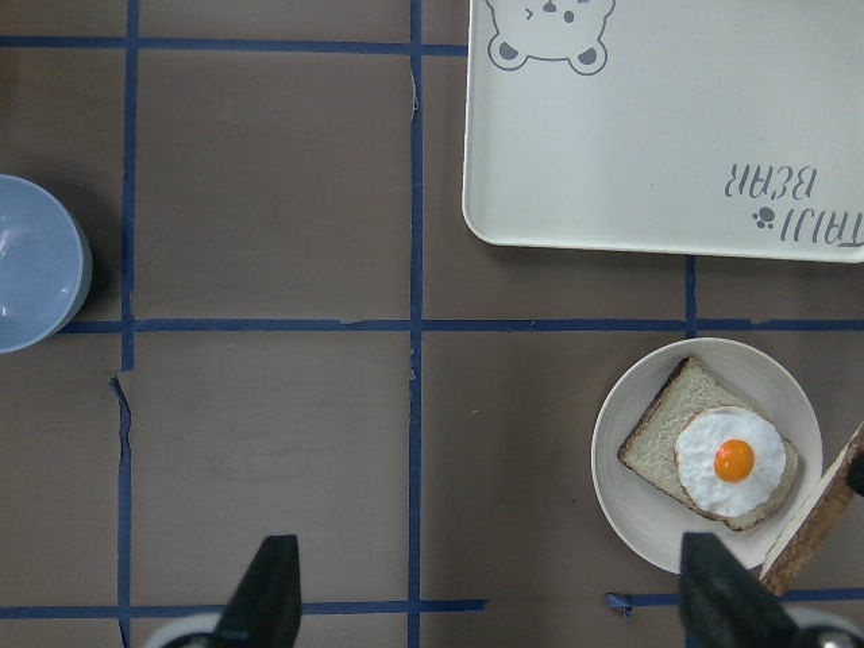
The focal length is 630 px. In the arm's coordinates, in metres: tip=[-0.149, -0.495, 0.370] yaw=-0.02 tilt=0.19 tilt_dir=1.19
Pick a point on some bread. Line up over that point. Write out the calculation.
Bread: pixel (691, 390)
Where the gripper would land: (426, 422)
Error right in the picture ≈ 0.223 m
Error up in the picture ≈ 0.022 m
Picture right, in the arm's axes = (cos(yaw), sin(yaw)) = (cos(-0.02), sin(-0.02)) = (1.000, -0.020)
Picture up, in the arm's axes = (-sin(yaw), cos(yaw)) = (0.020, 1.000)
Move = error right × picture right + error up × picture up = 0.223 × (1.000, -0.020) + 0.022 × (0.020, 1.000) = (0.223, 0.018) m
Target = tip + move = (-0.149, -0.495) + (0.223, 0.018) = (0.074, -0.477) m
Distance to move = √(0.223² + 0.018²) = 0.224 m
Lined up before the move (within 0.02 m)? 0.224 ≥ 0.02, so no
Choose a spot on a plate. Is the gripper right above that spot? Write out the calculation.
Plate: pixel (650, 520)
Where the gripper would land: (426, 422)
Error right in the picture ≈ 0.188 m
Error up in the picture ≈ -0.087 m
Picture right, in the arm's axes = (cos(yaw), sin(yaw)) = (cos(-0.02), sin(-0.02)) = (1.000, -0.020)
Picture up, in the arm's axes = (-sin(yaw), cos(yaw)) = (0.020, 1.000)
Move = error right × picture right + error up × picture up = 0.188 × (1.000, -0.020) + (-0.087) × (0.020, 1.000) = (0.186, -0.091) m
Target = tip + move = (-0.149, -0.495) + (0.186, -0.091) = (0.037, -0.586) m
Distance to move = √(0.186² + (-0.091)²) = 0.207 m
Lined up (within 0.02 m)? 0.207 ≥ 0.02, so no
